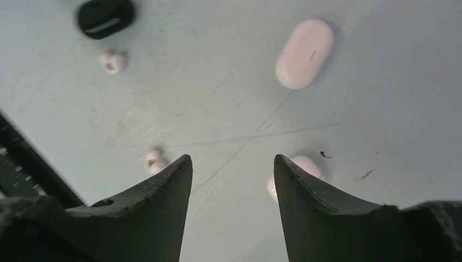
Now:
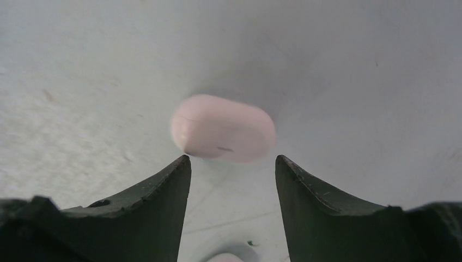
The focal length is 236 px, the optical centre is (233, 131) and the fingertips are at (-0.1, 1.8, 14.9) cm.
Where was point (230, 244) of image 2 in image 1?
[305, 151]
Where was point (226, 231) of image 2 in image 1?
[300, 138]
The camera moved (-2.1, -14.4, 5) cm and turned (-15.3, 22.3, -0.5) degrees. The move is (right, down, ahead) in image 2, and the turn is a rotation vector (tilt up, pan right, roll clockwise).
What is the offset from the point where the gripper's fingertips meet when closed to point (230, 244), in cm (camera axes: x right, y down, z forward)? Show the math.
Match in image 1: (305, 151)
Lens distortion: small
Without the rotation = (305, 151) rotated by (15.3, -22.3, 0.5) degrees = (211, 87)
Parallax in y = 87 − 244 = -157 px
Pixels from centre = 87 − 131 = -44 px
Depth = (focal length × move down − pixels from centre × move ahead) / parallax = (236 × (-14.4) − (-44) × 5) / (-157) = (-3398.4 − (-220)) / (-157) = -3178.4 / (-157) = 20.2 cm
Right of the camera = (x − centre x) × depth / focal length = (230 − 233) × 20.2 / 236 = -0.3 cm
Down from the camera = (y − centre y) × depth / focal length = (244 − 131) × 20.2 / 236 = 9.7 cm
Offset = (right, down, depth) − fingertips = (-0.3, 9.7, 20.2) − (-0.1, 1.8, 14.9) = (-0.2, 7.9, 5.3) cm
If I closed now, would that point be between the fingertips? no
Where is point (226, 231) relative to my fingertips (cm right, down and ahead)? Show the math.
Match in image 1: (300, 138)
Lens distortion: small
Without the rotation = (300, 138) rotated by (15.3, -22.3, 0.5) degrees = (207, 74)
Parallax in y = 74 − 231 = -157 px
Pixels from centre = 74 − 131 = -57 px
Depth = (focal length × move down − pixels from centre × move ahead) / parallax = (236 × (-14.4) − (-57) × 5) / (-157) = (-3398.4 − (-285)) / (-157) = -3113.4 / (-157) = 19.8 cm
Right of the camera = (x − centre x) × depth / focal length = (226 − 233) × 19.8 / 236 = -0.6 cm
Down from the camera = (y − centre y) × depth / focal length = (231 − 131) × 19.8 / 236 = 8.4 cm
Offset = (right, down, depth) − fingertips = (-0.6, 8.4, 19.8) − (-0.1, 1.8, 14.9) = (-0.5, 6.6, 4.9) cm
If I closed now, would that point be between the fingertips? no
